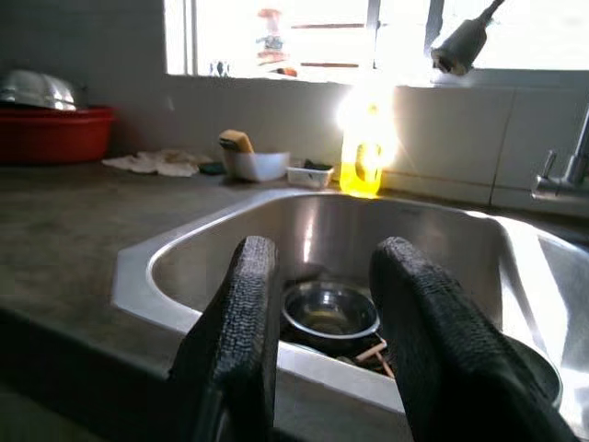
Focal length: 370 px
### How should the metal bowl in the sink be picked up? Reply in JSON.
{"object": "metal bowl", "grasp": "pinch the rim from above", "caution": "it may be wet and slippery, so lift slowly and keep it level"}

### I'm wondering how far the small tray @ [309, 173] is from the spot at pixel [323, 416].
53.1 cm.

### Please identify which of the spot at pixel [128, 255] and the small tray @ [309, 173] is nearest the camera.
The spot at pixel [128, 255].

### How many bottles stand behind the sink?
There is one bottle behind the sink.

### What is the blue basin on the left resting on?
The basin is red; it's on the counter.

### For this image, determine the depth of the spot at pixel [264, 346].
6.4 cm.

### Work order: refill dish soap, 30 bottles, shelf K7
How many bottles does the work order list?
30 bottles

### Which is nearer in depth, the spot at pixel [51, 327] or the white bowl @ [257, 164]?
The spot at pixel [51, 327].

